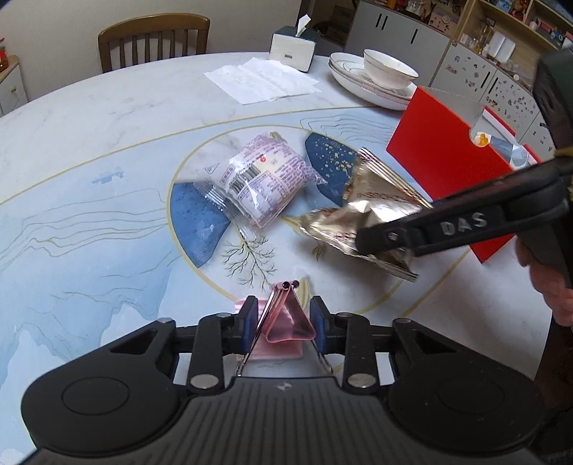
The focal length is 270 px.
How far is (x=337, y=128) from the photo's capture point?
354 millimetres

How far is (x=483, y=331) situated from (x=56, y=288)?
15.49 inches

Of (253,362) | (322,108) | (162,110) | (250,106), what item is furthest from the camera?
(322,108)

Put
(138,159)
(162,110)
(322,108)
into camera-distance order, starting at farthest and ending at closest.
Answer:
(322,108), (162,110), (138,159)

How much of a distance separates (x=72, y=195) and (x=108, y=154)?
67mm

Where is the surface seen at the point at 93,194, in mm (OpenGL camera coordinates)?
(-185, 43, -212)

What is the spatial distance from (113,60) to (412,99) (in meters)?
1.116

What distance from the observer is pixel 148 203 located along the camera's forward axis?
219 millimetres

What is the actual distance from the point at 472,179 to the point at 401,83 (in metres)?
0.265

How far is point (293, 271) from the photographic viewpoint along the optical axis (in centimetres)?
20.9

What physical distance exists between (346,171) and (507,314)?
265 mm

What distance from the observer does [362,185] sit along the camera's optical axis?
19.7 centimetres

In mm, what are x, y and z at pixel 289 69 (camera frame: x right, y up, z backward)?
(11, 330, -452)

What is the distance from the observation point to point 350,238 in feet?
0.607

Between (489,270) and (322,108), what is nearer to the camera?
(489,270)

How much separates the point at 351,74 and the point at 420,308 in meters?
0.384

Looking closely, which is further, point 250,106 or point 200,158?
point 250,106

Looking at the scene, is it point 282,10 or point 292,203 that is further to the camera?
point 282,10

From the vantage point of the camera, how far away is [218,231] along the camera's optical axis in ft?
0.711

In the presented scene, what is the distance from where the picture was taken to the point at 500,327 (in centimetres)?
21.2

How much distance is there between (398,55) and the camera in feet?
5.653

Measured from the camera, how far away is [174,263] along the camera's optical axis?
0.192 meters

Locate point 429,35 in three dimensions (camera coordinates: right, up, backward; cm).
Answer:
(114.0, 158.8, -140.0)
